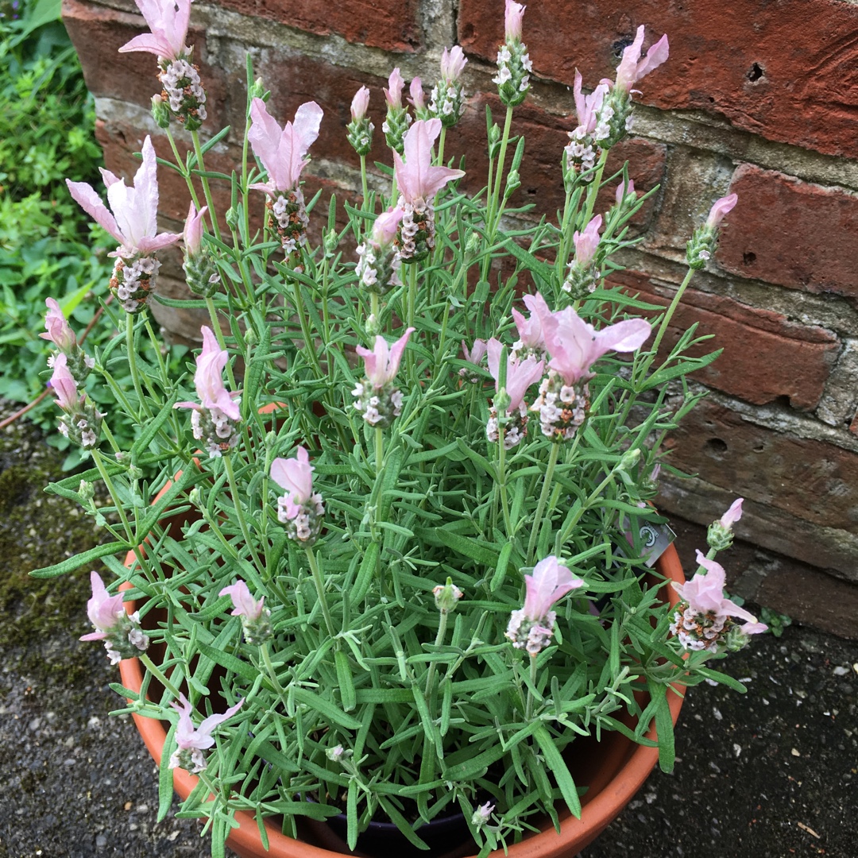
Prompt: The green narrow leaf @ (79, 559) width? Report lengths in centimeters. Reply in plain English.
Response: From the image, the width of the green narrow leaf @ (79, 559) is estimated at 0.5 centimeters.

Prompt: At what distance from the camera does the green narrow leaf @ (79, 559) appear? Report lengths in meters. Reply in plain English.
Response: The z-distance from the camera to the green narrow leaf @ (79, 559) is 0.565 meters.

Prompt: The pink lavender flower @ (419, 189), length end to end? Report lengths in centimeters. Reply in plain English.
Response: The estimated length of the pink lavender flower @ (419, 189) is 5.4 centimeters.

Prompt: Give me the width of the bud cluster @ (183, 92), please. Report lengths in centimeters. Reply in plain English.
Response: The physical width of the bud cluster @ (183, 92) comes out to 1.7 centimeters.

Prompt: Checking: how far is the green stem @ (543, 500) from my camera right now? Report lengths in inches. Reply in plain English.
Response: The green stem @ (543, 500) appears at a camera distance of 20.7 inches.

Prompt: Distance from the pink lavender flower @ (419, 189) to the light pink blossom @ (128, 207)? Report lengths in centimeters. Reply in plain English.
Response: The direct distance between the light pink blossom @ (128, 207) and the pink lavender flower @ (419, 189) works out to 11.1 centimeters.

